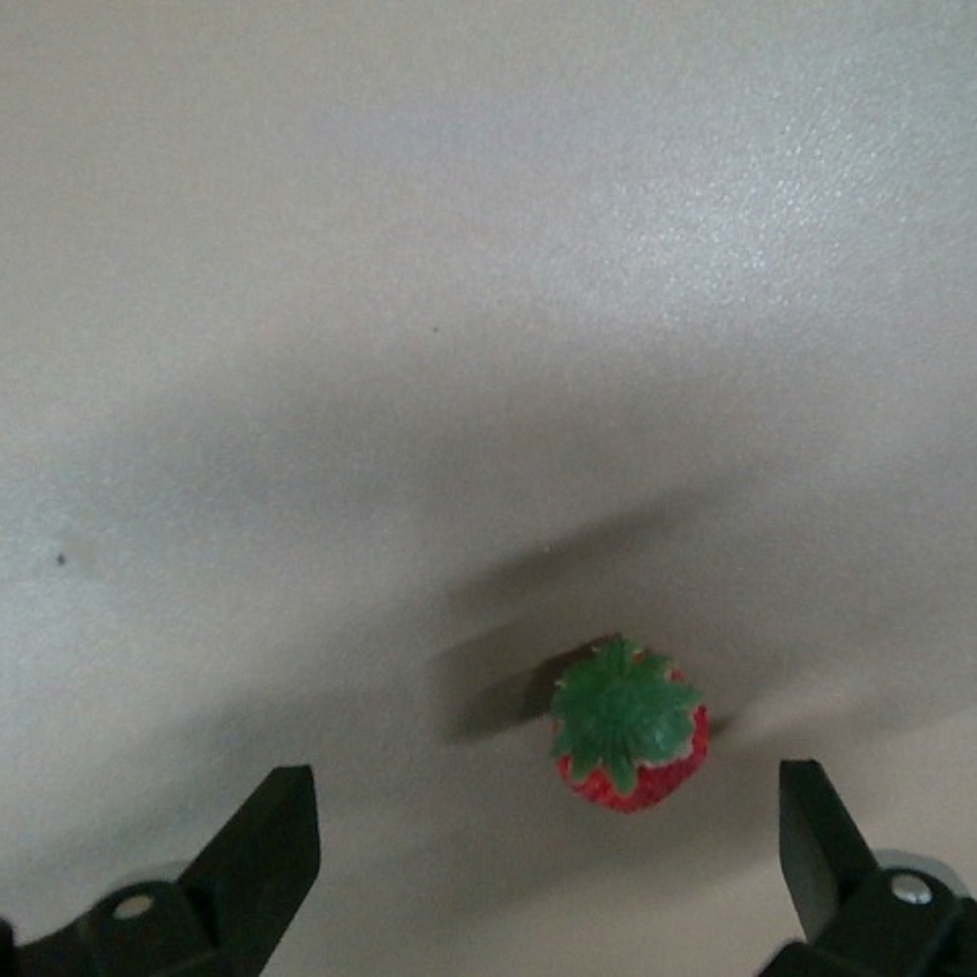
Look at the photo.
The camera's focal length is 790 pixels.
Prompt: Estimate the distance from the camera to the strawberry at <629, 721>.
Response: 15.1 centimeters.

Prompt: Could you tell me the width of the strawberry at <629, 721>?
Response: 3.1 centimeters.

